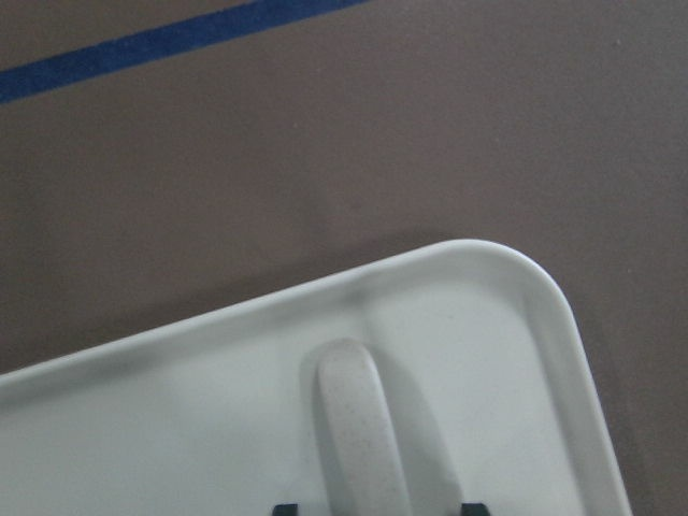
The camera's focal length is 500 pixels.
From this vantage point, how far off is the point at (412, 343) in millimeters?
155
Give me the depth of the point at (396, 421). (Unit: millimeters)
154
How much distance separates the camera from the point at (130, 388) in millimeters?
148
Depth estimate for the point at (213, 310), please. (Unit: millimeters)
153
